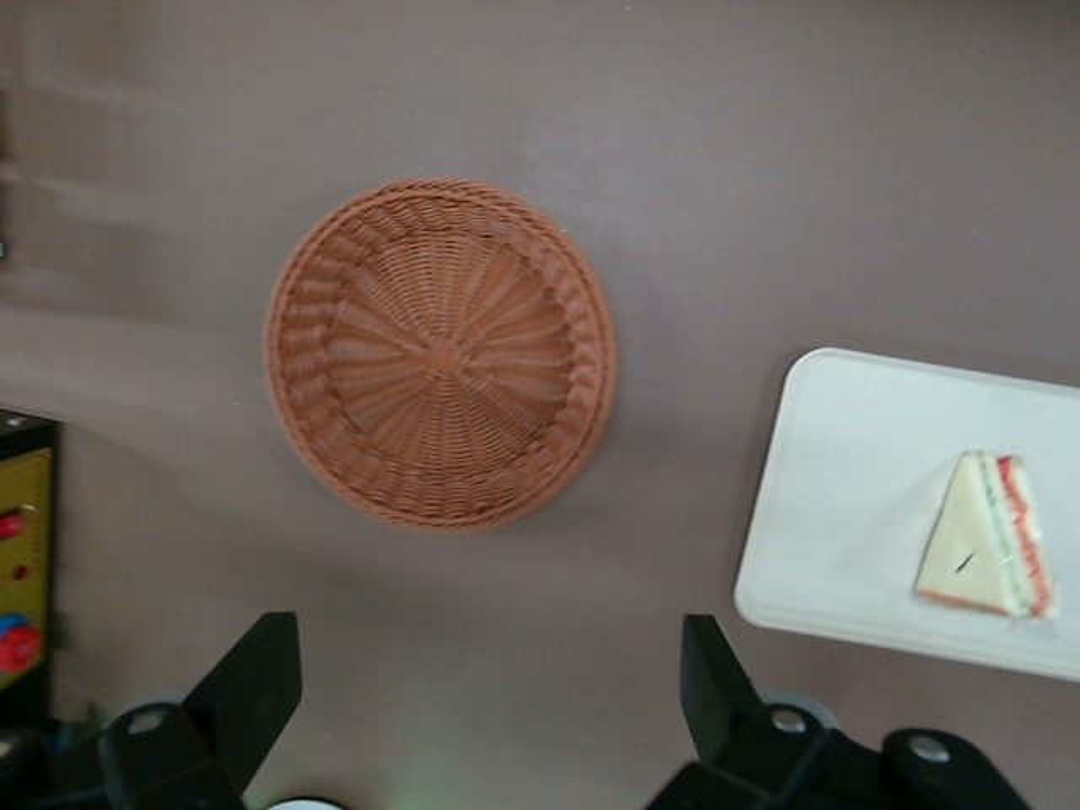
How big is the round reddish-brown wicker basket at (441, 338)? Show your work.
True size ≈ 28.9 cm
Opposite edges: (441, 179), (441, 530)
Size in the image = 530 - 179 = 351 px
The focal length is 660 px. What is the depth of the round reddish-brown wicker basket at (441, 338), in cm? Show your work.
Depth = focal length · true size / size in the image = 660 · 28.9 / 351 = 54.3 cm
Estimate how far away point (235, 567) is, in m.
0.647
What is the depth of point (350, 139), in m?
0.559
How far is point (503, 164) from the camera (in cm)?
55.5
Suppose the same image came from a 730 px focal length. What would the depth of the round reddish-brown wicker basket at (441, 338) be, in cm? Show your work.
Depth = focal length · true size / size in the image = 730 · 28.9 / 351 = 60.1 cm
